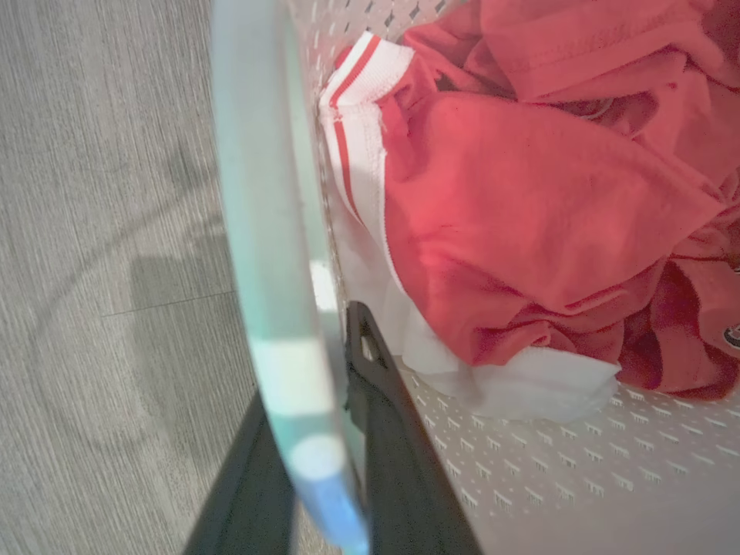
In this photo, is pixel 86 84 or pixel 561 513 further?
pixel 86 84

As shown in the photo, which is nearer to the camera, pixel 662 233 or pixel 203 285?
pixel 662 233

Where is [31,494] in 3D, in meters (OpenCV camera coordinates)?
(-0.218, 0.141, 0.224)

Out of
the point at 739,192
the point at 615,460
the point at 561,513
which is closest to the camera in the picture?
the point at 561,513

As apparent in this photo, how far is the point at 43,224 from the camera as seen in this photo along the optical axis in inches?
7.89

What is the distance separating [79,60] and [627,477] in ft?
1.09

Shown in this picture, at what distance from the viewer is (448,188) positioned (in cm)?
15.6

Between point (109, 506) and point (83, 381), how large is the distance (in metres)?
0.09

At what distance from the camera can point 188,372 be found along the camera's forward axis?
0.23 metres

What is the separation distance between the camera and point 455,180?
0.16 m

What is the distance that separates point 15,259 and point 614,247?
310 millimetres

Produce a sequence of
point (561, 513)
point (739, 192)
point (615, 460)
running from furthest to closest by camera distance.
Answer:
point (739, 192) > point (615, 460) > point (561, 513)

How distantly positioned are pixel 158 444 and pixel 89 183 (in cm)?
16.4

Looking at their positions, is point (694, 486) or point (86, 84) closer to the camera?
point (694, 486)

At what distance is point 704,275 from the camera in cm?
18.6

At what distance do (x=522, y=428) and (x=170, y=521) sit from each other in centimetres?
22.9

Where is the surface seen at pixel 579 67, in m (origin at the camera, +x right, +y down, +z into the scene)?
(0.081, -0.082, 0.147)

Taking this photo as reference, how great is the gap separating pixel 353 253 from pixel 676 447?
15.9 cm

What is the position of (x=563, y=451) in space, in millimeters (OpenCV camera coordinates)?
(82, 74, 168)

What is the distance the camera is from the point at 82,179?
0.20 m

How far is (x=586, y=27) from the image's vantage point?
5.66 inches

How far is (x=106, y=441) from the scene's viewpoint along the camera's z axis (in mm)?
225

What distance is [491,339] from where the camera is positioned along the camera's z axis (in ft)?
0.57
